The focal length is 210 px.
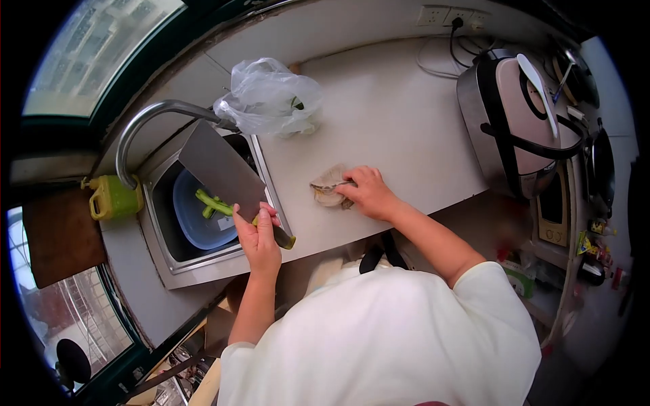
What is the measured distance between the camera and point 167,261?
1.877 ft

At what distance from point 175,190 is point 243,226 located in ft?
1.907

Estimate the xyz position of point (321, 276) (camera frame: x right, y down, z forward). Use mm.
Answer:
(-13, 163, 475)

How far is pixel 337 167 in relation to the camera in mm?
469

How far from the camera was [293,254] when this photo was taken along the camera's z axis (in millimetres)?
529

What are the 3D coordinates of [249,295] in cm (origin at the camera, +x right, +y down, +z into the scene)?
(-13.0, 14.6, 30.8)

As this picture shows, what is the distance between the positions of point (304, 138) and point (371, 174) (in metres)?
0.192

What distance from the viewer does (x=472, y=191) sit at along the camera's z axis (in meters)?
0.456

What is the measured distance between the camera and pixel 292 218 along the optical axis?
1.684ft

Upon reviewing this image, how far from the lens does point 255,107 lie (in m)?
0.376

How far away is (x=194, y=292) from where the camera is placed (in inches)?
28.91

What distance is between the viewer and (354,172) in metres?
0.439

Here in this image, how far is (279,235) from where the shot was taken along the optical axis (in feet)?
1.211

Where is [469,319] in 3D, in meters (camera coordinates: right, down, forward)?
(0.161, 0.127, 0.170)
